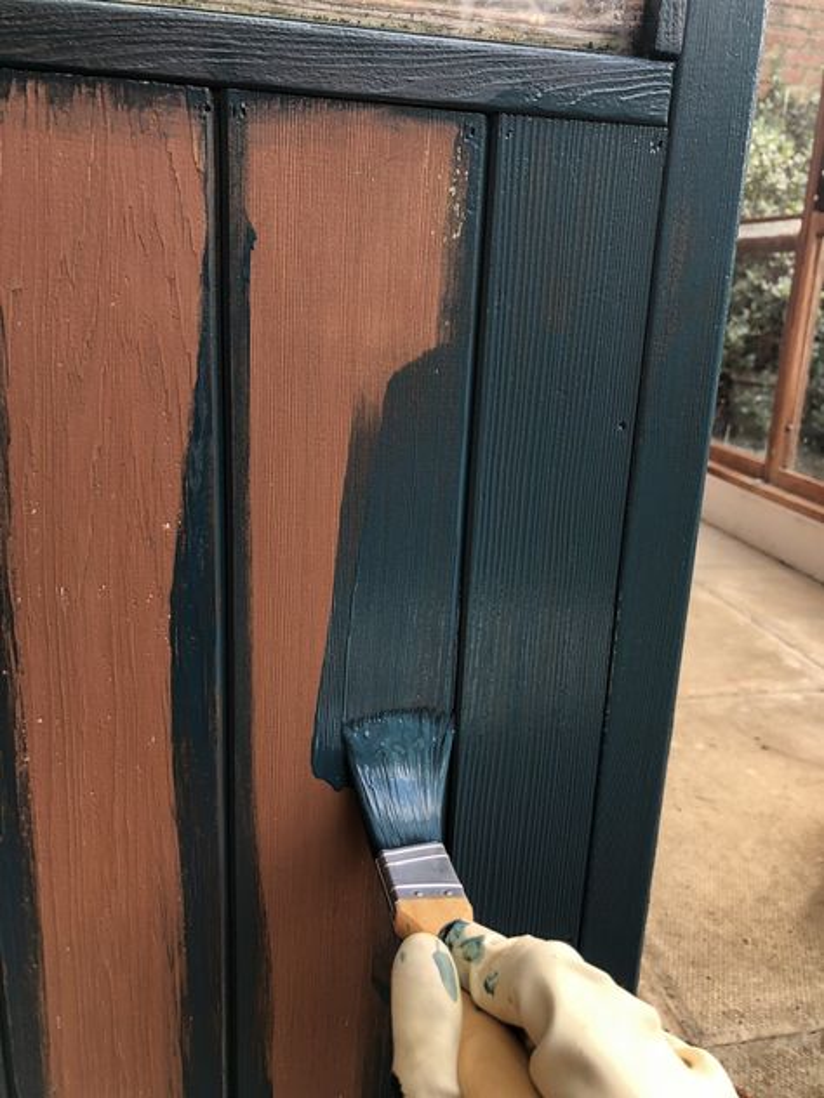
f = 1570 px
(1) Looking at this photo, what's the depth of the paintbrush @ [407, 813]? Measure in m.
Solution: Somewhere near 0.889 m.
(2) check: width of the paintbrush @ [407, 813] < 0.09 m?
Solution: yes
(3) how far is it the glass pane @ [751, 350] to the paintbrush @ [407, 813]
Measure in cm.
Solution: About 259.3 cm apart.
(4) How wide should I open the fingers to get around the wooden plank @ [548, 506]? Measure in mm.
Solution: About 83 mm, judging by the image.
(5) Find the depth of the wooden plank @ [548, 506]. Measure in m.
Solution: Looks like 0.889 m.
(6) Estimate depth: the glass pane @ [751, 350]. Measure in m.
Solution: Somewhere near 3.315 m.
